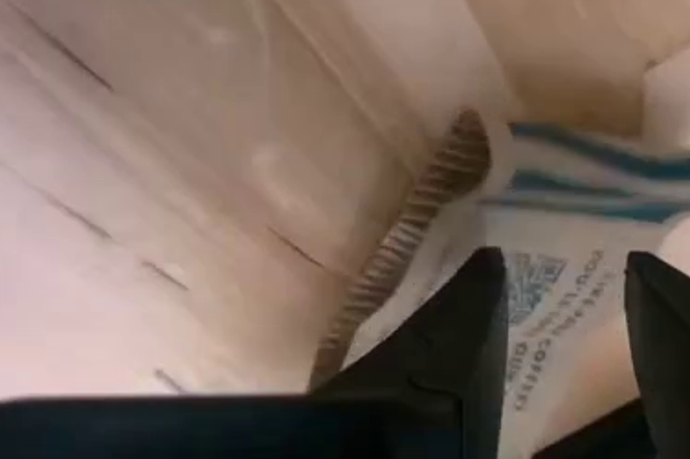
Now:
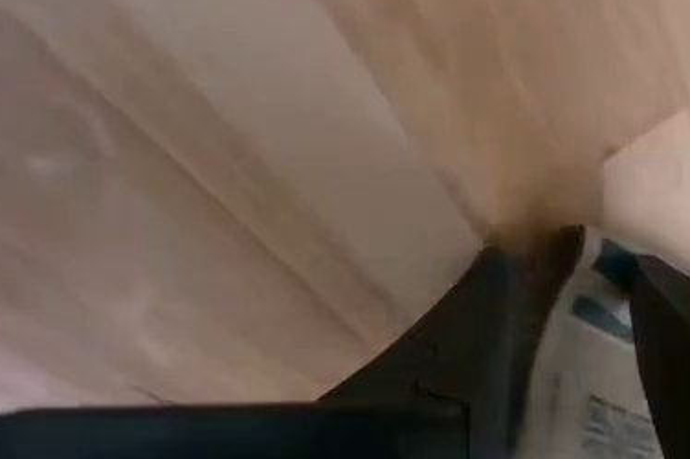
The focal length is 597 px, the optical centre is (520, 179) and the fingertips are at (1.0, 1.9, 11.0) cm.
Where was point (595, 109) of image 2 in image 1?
[641, 26]
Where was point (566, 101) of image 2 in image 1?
[615, 17]
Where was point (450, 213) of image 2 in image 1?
[512, 104]
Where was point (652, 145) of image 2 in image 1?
[688, 61]
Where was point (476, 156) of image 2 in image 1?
[537, 57]
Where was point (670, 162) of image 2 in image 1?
out of view
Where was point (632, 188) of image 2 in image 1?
[669, 99]
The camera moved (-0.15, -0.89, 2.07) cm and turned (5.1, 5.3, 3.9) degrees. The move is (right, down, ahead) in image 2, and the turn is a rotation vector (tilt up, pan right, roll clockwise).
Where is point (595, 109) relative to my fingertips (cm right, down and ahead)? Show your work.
In image 1: (641, 26)
Lens distortion: small
Corrected for the turn = (641, 26) rotated by (-5.1, -5.3, -3.9) degrees = (574, 77)
Parallax in y = 77 − 109 = -32 px
Pixels from centre = 77 − 179 = -102 px
Depth = (focal length × move down − pixels from centre × move ahead) / parallax = (597 × (-0.89) − (-102) × 2.07) / (-32) = (-531.33 − (-211.14)) / (-32) = -320.19 / (-32) = 10.0 cm
Right of the camera = (x − centre x) × depth / focal length = (595 − 520) × 10.0 / 597 = 1.3 cm
Down from the camera = (y − centre y) × depth / focal length = (109 − 179) × 10.0 / 597 = -1.2 cm
From the fingertips = (right, down, depth) − fingertips = (1.3, -1.2, 10.0) − (1.0, 1.9, 11.0) = (0.3, -3.1, -1.0) cm
Would the fingertips close on that exact spot? no
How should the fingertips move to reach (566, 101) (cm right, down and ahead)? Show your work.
In image 1: (615, 17)
Lens distortion: small
Corrected for the turn = (615, 17) rotated by (-5.1, -5.3, -3.9) degrees = (549, 70)
Parallax in y = 70 − 101 = -31 px
Pixels from centre = 70 − 179 = -109 px
Depth = (focal length × move down − pixels from centre × move ahead) / parallax = (597 × (-0.89) − (-109) × 2.07) / (-31) = (-531.33 − (-225.63)) / (-31) = -305.7 / (-31) = 9.9 cm
Right of the camera = (x − centre x) × depth / focal length = (566 − 520) × 9.9 / 597 = 0.8 cm
Down from the camera = (y − centre y) × depth / focal length = (101 − 179) × 9.9 / 597 = -1.3 cm
From the fingertips = (right, down, depth) − fingertips = (0.8, -1.3, 9.9) − (1.0, 1.9, 11.0) = (-0.2, -3.2, -1.1) cm
Would the fingertips close on that exact spot? no
